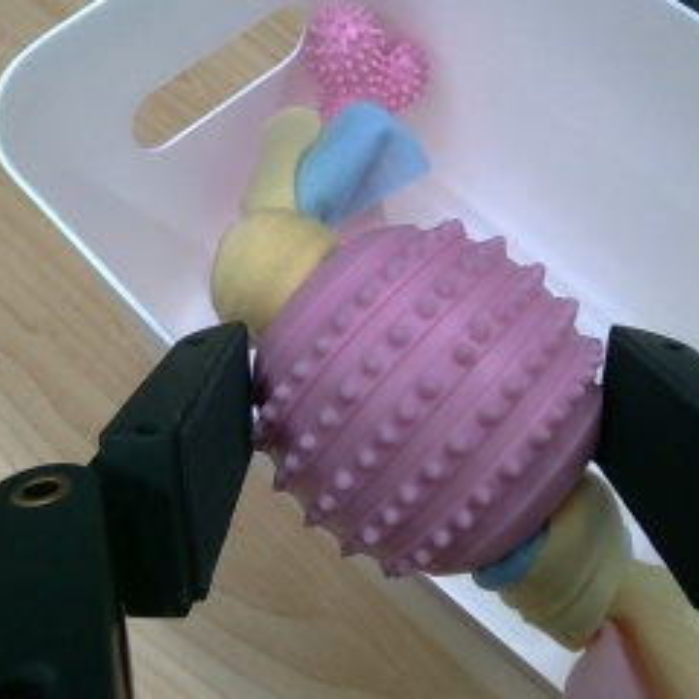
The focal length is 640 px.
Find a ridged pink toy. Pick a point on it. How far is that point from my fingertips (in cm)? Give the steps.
Where the fingertips would meet: at (424, 386), depth ≈ 11.2 cm
Ridged pink toy: at (429, 362), depth ≈ 8.8 cm
Ahead = object depth - fingertip depth = 8.8 - 11.2 = -2.4 cm
Right of the fingertips ≈ -0.1 cm
Down from the fingertips ≈ -0.5 cm
Straight-line distance = √(ahead² + right² + down²) = √((-2.4)² + (-0.1)² + (-0.5)²) = 2.5 cm
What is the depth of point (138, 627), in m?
0.250
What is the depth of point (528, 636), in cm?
25.0
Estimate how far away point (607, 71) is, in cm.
22.5
